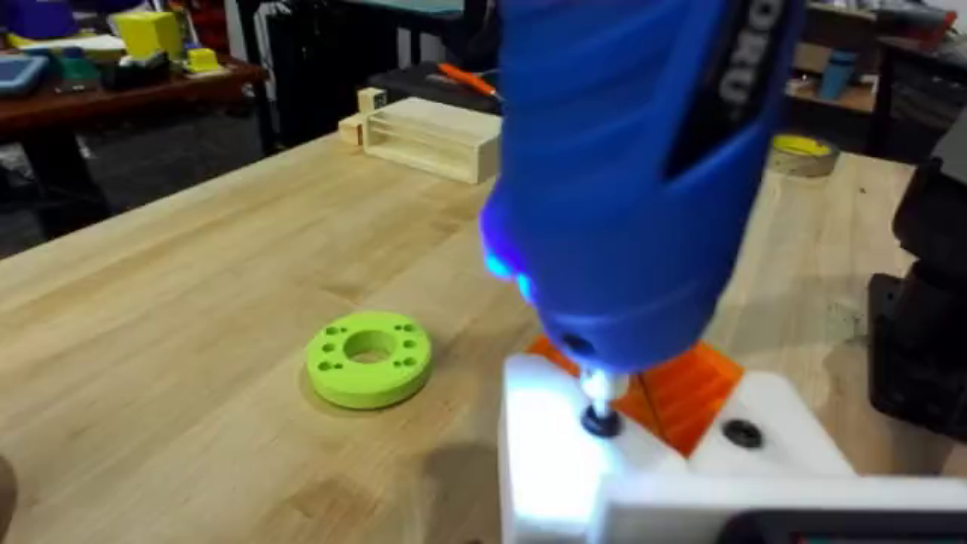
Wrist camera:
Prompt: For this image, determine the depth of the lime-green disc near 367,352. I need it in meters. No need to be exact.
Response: 0.41 meters

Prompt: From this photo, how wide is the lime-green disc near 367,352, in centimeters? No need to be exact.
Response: 8 centimeters

